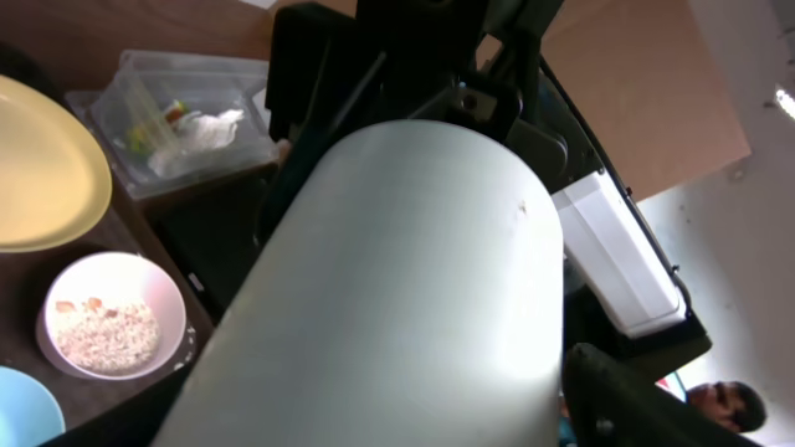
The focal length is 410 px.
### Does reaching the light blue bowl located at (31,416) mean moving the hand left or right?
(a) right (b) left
b

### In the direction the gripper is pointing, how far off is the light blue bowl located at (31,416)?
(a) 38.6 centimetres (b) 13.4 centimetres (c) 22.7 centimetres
b

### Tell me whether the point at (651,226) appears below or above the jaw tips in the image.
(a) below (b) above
b

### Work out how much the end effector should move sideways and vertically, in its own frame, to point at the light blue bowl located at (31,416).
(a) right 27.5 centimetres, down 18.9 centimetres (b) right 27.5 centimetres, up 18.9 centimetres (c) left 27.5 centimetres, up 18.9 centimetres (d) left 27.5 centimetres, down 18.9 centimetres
d

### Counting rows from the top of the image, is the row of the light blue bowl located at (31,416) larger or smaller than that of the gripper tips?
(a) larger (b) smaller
a

